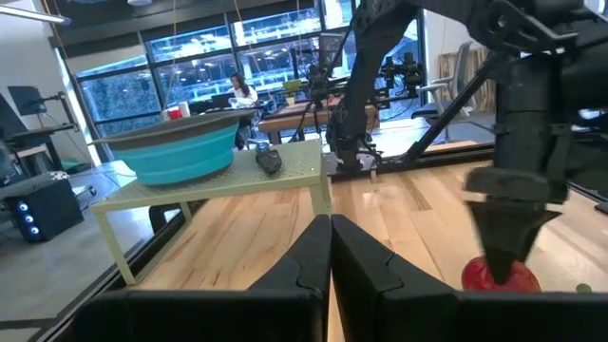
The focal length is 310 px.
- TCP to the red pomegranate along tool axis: 13.7 centimeters
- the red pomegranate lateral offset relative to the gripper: right 15.0 centimeters
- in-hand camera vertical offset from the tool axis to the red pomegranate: down 13.6 centimeters
